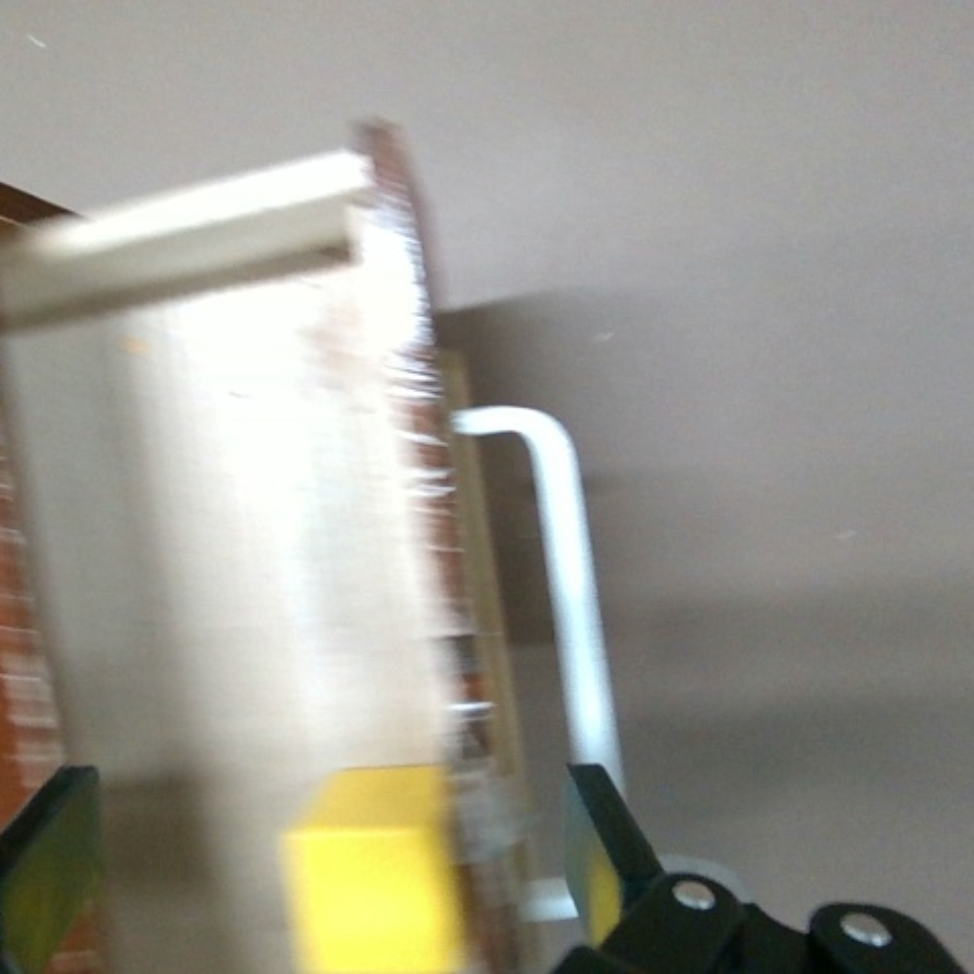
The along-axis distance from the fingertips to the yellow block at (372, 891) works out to 5.4 centimeters.
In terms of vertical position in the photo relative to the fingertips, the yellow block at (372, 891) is further down.
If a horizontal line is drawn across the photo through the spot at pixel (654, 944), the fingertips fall above it.
